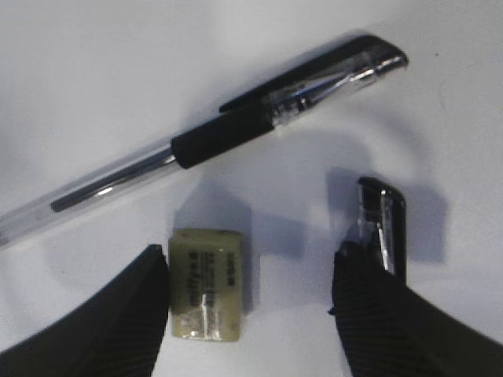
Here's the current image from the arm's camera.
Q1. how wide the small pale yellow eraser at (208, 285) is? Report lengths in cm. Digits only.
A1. 2.2

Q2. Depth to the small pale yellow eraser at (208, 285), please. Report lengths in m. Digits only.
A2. 0.117

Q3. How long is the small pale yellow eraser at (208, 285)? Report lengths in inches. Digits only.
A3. 1.3

